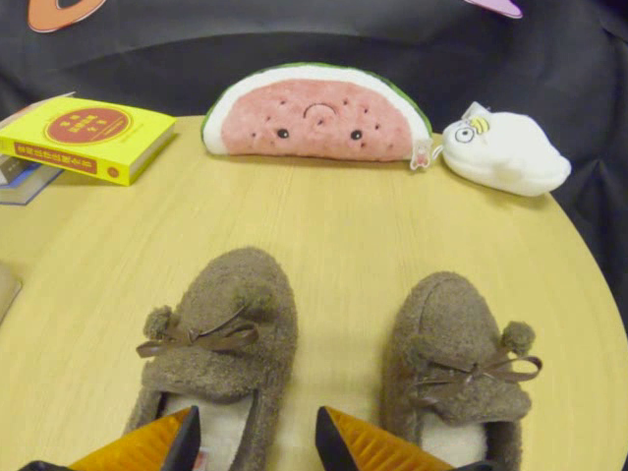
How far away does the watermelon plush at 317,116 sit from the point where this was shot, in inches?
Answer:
14.6 inches
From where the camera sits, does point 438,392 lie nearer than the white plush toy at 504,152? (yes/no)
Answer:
Yes
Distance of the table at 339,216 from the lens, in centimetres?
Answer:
33.8 centimetres
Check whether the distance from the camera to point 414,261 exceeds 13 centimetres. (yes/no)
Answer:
Yes
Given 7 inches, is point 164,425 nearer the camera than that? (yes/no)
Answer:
Yes
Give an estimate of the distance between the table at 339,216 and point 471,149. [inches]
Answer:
8.9 inches
